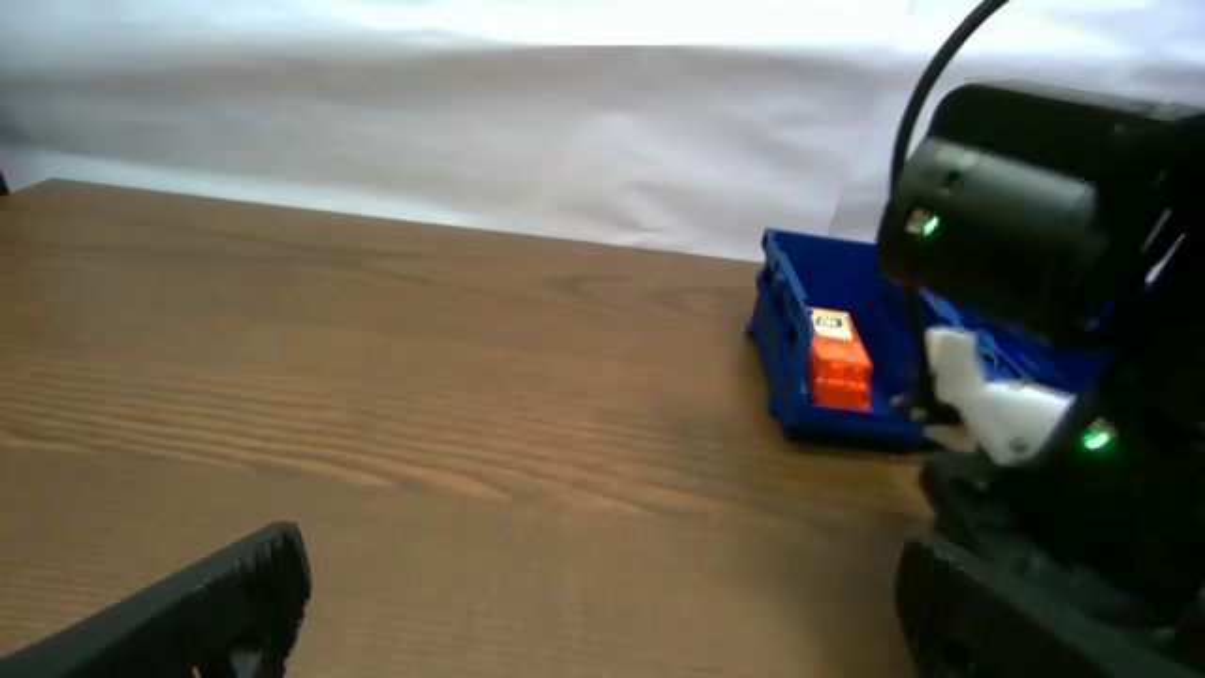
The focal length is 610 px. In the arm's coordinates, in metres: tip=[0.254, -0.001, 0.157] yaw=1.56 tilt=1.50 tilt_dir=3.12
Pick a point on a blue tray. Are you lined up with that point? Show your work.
Blue tray: pixel (787, 330)
Spot straight below the gripper: below the picture
Error right in the picture ≈ 0.127 m
Error up in the picture ≈ 0.297 m
Picture right, in the arm's axes = (cos(yaw), sin(yaw)) = (cos(1.56), sin(1.56)) = (0.011, 1.000)
Picture up, in the arm's axes = (-sin(yaw), cos(yaw)) = (-1.000, 0.011)
Move = error right * picture right + error up * picture up = 0.127 * (0.011, 1.000) + 0.297 * (-1.000, 0.011) = (-0.296, 0.130) m
Goal = tip + move = (0.254, -0.001) + (-0.296, 0.130) = (-0.042, 0.129) m
Distance to move = sqrt((-0.296)^2 + 0.130^2) = 0.323 m
Lined up (within 0.02 m)? 0.323 >= 0.02, so no
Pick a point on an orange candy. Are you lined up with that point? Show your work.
Orange candy: pixel (840, 358)
Spot straight below the gripper: below the picture
Error right in the picture ≈ 0.159 m
Error up in the picture ≈ 0.280 m
Picture right, in the arm's axes = (cos(yaw), sin(yaw)) = (cos(1.56), sin(1.56)) = (0.011, 1.000)
Picture up, in the arm's axes = (-sin(yaw), cos(yaw)) = (-1.000, 0.011)
Move = error right * picture right + error up * picture up = 0.159 * (0.011, 1.000) + 0.280 * (-1.000, 0.011) = (-0.278, 0.162) m
Goal = tip + move = (0.254, -0.001) + (-0.278, 0.162) = (-0.024, 0.161) m
Distance to move = sqrt((-0.278)^2 + 0.162^2) = 0.322 m
Lined up (within 0.02 m)? 0.322 >= 0.02, so no
